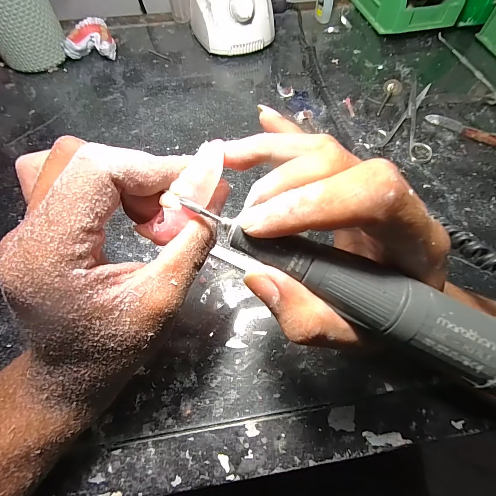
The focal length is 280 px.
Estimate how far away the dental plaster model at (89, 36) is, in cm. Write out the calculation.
Edge pixels: (63, 45), (116, 45)
Real size across the view ≈ 7.5 cm
Size in pixels = 116 − 63 = 53 px
Distance from the camera = focal length × real size ÷ size in pixels = 280 × 7.5 ÷ 53 = 39.6 cm
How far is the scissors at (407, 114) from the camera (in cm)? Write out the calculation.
Edge pixels: (415, 79), (415, 163)
Real size across the view ≈ 10.3 cm
Size in pixels = 163 − 79 = 84 px
Distance from the camera = focal length × real size ÷ size in pixels = 280 × 10.3 ÷ 84 = 34.3 cm
